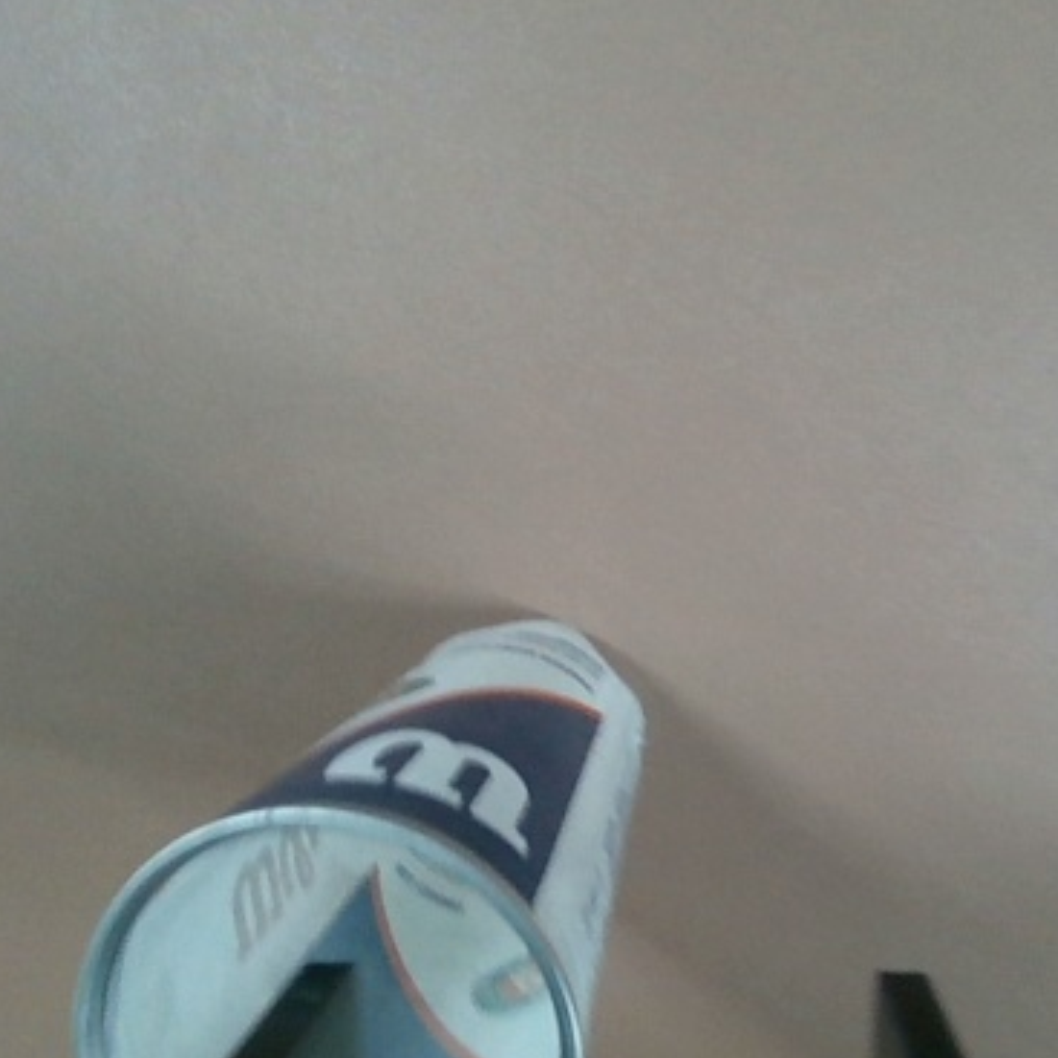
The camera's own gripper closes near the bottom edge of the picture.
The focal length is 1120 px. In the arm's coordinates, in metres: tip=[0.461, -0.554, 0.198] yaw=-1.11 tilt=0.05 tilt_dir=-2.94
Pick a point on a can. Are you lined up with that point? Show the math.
Can: at (436, 848)
Going straight down, the gripper lands at: (663, 736)
Error right in the image ≈ -0.028 m
Error up in the image ≈ 0.029 m, after correcting for the viewing angle (in raw pixels, the point is below the landing spot)
Image right, in the arm's axes = (cos(yaw), sin(yaw)) = (cos(-1.11), sin(-1.11)) = (0.445, -0.896)
Image up, in the arm's axes = (-sin(yaw), cos(yaw)) = (0.896, 0.445)
Move = error right · image right + error up · image up = -0.028 · (0.445, -0.896) + 0.029 · (0.896, 0.445) = (0.014, 0.038) m
Target = tip + move = (0.461, -0.554) + (0.014, 0.038) = (0.475, -0.516) m
Distance to move = √(0.014² + 0.038²) = 0.040 m
Lined up (within 0.02 m)? 0.040 ≥ 0.02, so no
